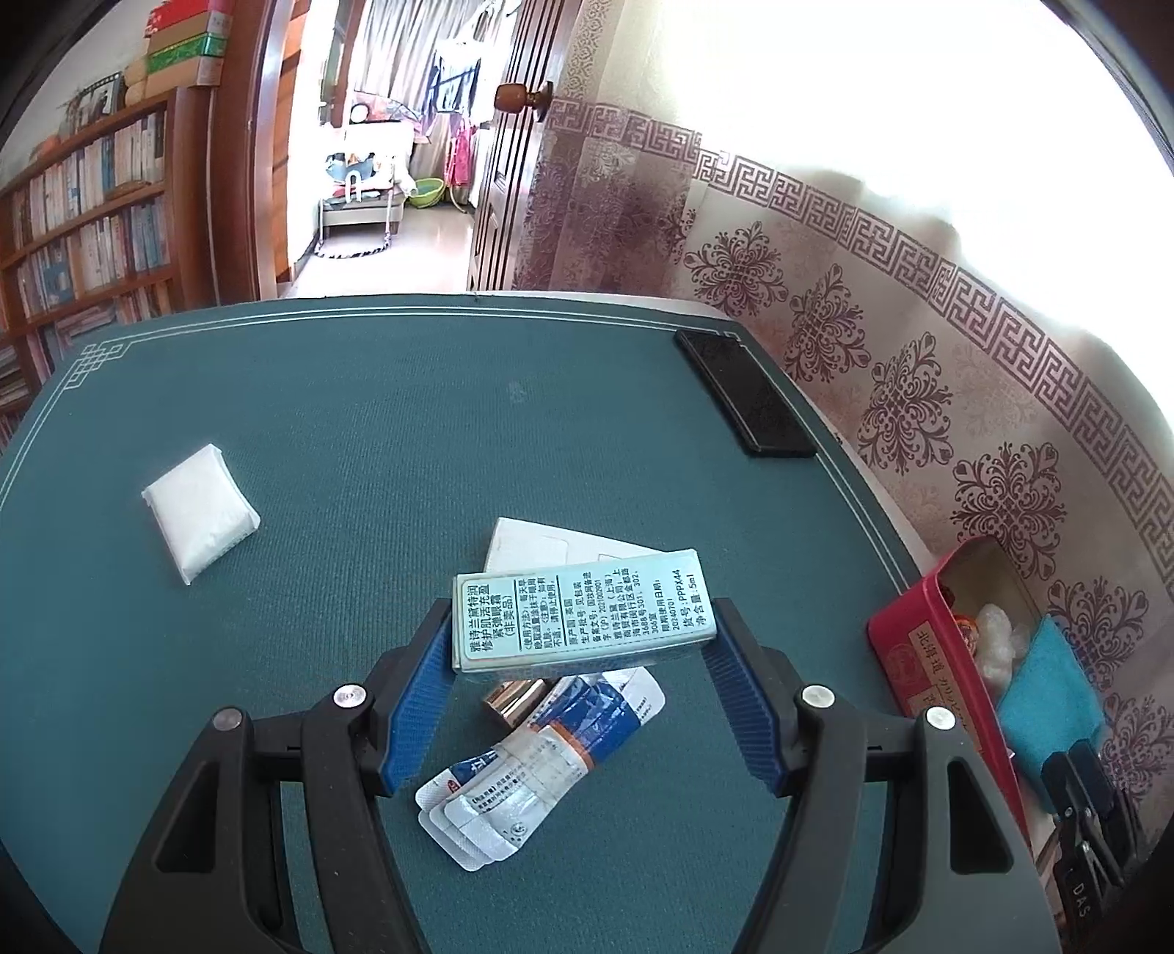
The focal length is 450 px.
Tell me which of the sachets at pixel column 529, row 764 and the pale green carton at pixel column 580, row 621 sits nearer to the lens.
the pale green carton

